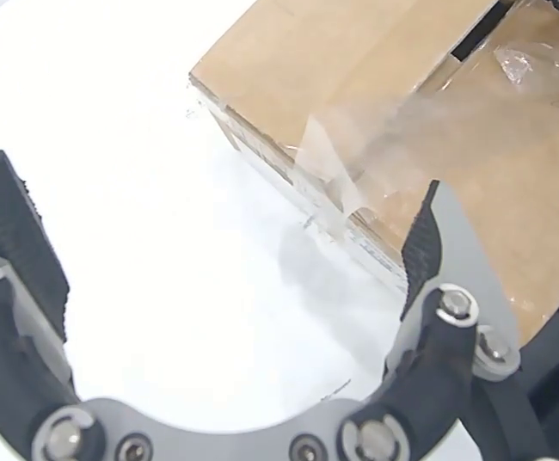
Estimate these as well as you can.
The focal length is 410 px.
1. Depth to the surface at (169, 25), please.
42.8 centimetres
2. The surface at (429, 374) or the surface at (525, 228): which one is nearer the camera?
the surface at (429, 374)
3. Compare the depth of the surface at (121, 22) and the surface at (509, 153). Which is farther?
the surface at (121, 22)
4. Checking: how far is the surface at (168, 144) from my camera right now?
41.5 centimetres
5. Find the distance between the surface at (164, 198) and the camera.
41.0 centimetres
